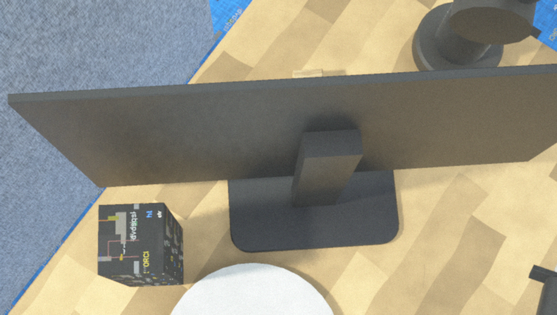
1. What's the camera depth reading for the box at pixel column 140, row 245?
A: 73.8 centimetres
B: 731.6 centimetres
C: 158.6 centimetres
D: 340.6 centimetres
A
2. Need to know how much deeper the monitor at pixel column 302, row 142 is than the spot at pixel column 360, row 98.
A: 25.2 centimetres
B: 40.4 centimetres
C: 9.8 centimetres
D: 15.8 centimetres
C
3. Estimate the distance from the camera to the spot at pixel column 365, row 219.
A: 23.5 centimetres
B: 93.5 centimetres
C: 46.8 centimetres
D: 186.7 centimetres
B
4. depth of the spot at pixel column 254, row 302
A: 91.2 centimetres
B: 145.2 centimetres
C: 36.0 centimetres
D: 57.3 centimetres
A
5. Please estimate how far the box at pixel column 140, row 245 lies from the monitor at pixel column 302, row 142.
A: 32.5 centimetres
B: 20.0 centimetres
B
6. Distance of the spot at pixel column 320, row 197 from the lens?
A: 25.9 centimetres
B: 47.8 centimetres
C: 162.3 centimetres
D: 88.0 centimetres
D
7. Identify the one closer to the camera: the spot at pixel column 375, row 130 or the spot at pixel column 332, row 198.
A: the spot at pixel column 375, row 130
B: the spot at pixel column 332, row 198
A
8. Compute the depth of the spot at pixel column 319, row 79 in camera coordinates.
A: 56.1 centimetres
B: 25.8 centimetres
A
